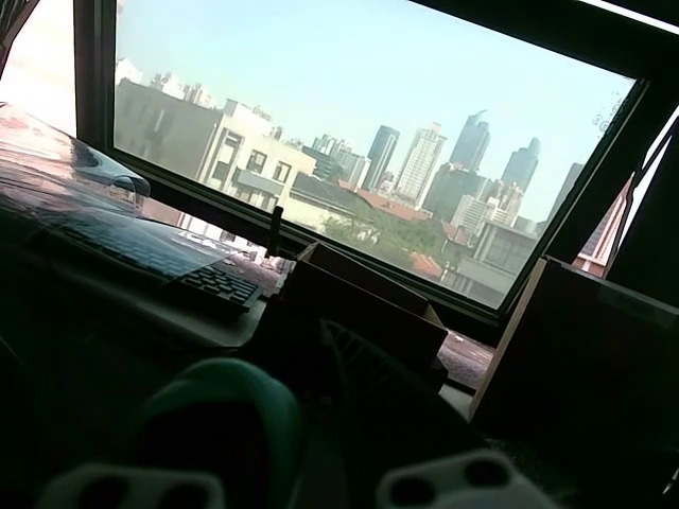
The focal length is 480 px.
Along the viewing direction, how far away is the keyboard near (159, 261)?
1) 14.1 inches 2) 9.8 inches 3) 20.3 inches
3)

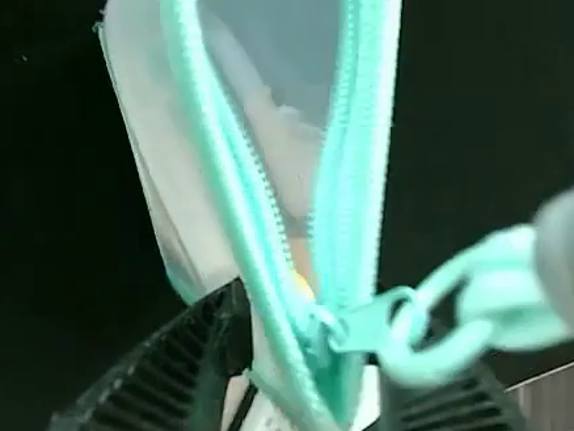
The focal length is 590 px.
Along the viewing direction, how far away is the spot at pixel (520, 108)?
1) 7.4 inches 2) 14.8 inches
2)

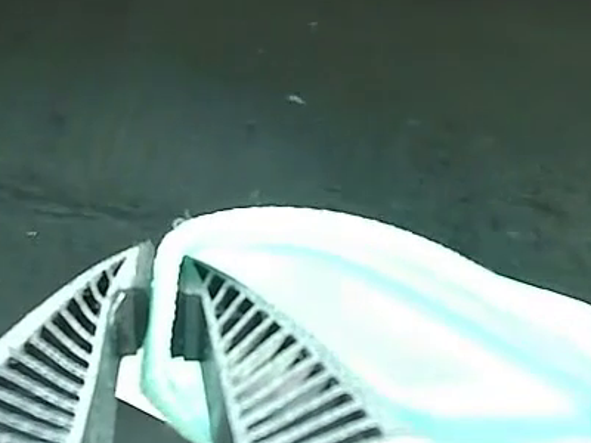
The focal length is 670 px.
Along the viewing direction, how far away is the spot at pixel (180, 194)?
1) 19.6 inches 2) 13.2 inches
2)

